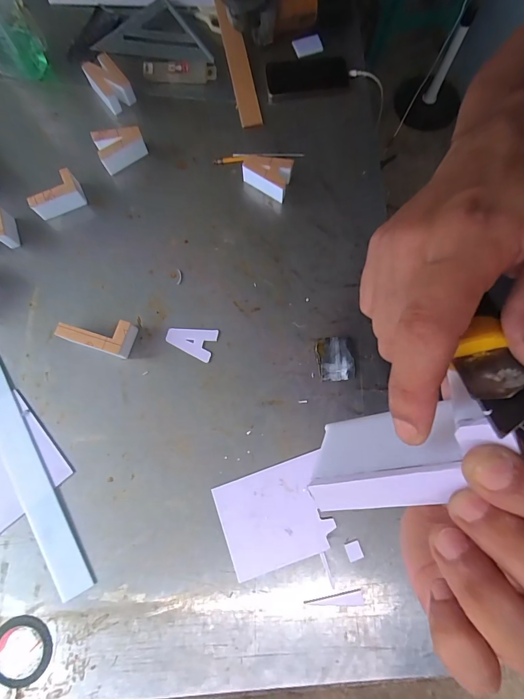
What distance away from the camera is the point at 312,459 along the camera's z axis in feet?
1.87

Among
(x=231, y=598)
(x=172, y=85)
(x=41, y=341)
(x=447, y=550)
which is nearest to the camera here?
(x=447, y=550)

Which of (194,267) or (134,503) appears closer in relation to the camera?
(134,503)

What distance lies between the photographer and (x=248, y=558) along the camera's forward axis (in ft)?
1.78

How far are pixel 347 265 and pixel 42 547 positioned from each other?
0.67 metres

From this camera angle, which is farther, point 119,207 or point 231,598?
point 119,207

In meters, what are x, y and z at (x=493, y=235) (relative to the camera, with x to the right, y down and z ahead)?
(0.084, -0.042, 0.130)

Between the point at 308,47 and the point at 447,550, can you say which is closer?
the point at 447,550

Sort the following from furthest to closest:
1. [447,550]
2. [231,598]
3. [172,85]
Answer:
[172,85]
[231,598]
[447,550]

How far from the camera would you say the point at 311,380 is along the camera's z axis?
0.59 metres

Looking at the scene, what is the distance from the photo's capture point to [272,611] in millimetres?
531

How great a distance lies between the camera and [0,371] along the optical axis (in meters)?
0.60

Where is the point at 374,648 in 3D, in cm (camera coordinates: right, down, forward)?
(16.5, 43.9, 52.3)

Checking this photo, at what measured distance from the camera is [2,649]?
0.52 meters

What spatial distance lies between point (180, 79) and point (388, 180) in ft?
3.45

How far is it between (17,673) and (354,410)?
631 mm

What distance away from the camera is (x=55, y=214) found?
0.66 meters

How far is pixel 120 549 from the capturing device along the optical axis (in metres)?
0.55

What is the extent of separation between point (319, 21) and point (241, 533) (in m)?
0.97

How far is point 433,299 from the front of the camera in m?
0.12

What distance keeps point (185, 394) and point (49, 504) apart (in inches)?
10.60

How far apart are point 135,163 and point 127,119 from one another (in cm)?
11.8

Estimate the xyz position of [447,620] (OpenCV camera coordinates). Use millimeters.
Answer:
(68, 100, 131)
